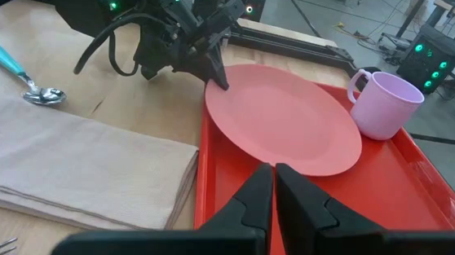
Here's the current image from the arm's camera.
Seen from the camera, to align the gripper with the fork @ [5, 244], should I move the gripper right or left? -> left
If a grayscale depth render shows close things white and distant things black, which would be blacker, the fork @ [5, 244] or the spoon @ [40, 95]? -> the spoon
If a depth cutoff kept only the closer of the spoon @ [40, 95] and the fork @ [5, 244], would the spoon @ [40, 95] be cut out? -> yes
